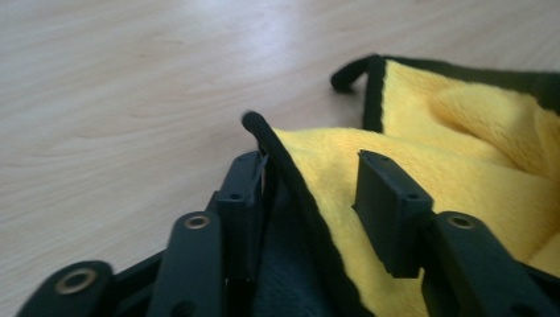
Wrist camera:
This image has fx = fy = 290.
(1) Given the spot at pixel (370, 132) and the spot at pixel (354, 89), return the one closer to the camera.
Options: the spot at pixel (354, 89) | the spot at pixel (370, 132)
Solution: the spot at pixel (370, 132)
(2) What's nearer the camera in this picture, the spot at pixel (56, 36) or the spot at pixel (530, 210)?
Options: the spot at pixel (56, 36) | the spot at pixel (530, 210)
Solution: the spot at pixel (530, 210)
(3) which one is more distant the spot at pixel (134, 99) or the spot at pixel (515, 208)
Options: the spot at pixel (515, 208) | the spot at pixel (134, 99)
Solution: the spot at pixel (134, 99)
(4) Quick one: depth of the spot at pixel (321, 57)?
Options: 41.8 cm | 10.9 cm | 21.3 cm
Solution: 21.3 cm
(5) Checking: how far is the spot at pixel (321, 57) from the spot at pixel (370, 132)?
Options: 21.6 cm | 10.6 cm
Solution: 10.6 cm
